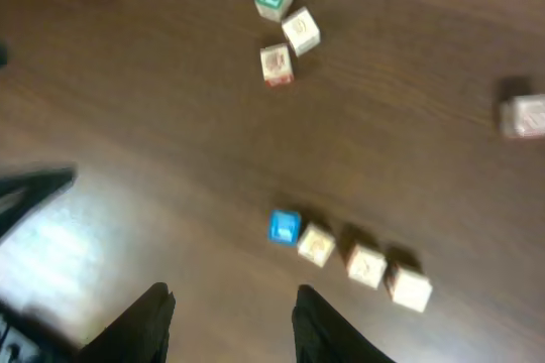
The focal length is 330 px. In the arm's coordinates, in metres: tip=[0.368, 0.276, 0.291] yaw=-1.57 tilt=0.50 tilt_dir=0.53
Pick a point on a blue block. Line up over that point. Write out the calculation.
Blue block: pixel (286, 227)
Where the gripper would land: (298, 209)
Error right in the picture ≈ -0.011 m
Error up in the picture ≈ -0.015 m
Picture right, in the arm's axes = (cos(yaw), sin(yaw)) = (cos(-1.57), sin(-1.57)) = (0.001, -1.000)
Picture up, in the arm's axes = (-sin(yaw), cos(yaw)) = (1.000, 0.001)
Move = error right × picture right + error up × picture up = -0.011 × (0.001, -1.000) + (-0.015) × (1.000, 0.001) = (-0.015, 0.011) m
Goal = tip + move = (0.368, 0.276) + (-0.015, 0.011) = (0.353, 0.287) m
Length of the move = √((-0.015)² + 0.011²) = 0.019 m
Already lined up (within 0.02 m)? 0.019 < 0.02, so yes
